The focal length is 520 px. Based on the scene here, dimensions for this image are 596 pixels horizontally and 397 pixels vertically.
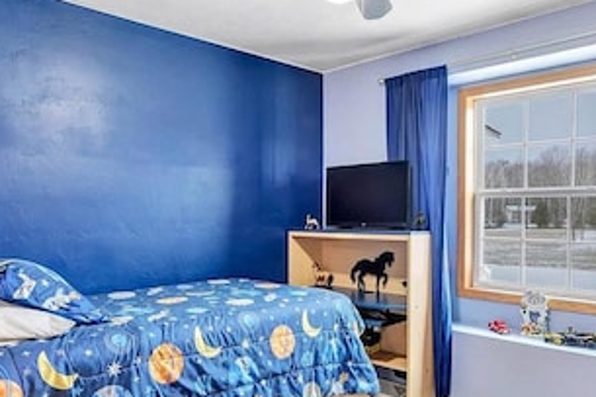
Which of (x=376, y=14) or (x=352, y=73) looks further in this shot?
(x=352, y=73)

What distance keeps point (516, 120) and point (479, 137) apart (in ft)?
0.86

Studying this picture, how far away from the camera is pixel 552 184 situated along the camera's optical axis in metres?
3.25

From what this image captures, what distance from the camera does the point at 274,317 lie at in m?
2.51

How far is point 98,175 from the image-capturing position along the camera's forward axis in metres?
3.02

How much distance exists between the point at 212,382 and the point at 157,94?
1.90 m

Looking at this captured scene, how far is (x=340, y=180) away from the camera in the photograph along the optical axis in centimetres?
389

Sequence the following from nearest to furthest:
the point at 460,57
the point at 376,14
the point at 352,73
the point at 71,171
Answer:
the point at 376,14 < the point at 71,171 < the point at 460,57 < the point at 352,73

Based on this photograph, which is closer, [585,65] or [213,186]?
[585,65]

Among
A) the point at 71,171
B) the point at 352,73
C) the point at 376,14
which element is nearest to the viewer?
the point at 376,14

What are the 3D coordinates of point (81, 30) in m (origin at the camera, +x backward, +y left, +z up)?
(-2.97, 1.22, 0.94)

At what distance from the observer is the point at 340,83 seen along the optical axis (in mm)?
4269

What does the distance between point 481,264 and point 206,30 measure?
7.96ft

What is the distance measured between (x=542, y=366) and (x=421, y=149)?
1553 millimetres

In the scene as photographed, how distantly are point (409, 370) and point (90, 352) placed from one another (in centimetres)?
211

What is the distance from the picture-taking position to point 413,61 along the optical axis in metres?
3.75

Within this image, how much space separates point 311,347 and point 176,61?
2.02 metres

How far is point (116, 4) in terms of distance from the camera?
9.76 ft

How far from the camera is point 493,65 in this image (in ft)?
10.7

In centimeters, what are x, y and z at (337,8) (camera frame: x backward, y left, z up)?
(-299, -23, 108)

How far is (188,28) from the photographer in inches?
132

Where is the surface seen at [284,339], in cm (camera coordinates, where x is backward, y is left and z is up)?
(-252, 7, -70)
